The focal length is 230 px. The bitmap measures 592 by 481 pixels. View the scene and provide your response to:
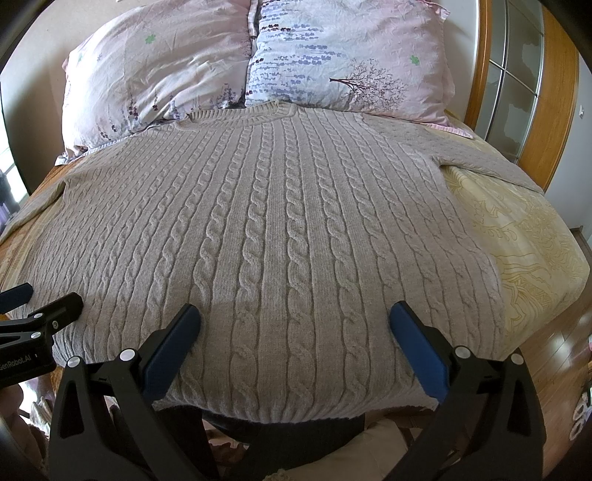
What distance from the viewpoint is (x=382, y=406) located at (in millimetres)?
84

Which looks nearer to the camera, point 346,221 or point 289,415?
point 289,415

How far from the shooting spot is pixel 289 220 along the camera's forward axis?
15.1 centimetres

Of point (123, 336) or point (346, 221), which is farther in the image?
point (346, 221)

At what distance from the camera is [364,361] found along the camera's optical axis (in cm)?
8.9

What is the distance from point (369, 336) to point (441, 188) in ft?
0.509

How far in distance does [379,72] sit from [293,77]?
0.147 meters

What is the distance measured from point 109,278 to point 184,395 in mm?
97

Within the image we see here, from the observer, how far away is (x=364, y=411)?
0.084 meters

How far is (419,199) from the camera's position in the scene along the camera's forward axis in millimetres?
164

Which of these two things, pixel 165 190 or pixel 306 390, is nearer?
pixel 306 390

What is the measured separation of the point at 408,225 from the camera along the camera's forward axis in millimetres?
144

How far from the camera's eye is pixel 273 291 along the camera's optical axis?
4.51 inches

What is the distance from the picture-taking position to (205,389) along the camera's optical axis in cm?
8.0

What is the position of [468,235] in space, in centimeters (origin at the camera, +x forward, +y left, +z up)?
(13.5, -13.0, 0.4)

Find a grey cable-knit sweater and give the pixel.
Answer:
(281, 229)

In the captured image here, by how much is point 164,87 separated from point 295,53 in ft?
0.832

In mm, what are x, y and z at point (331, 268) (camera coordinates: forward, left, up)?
(124, -19, -15)

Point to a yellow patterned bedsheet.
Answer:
(525, 244)
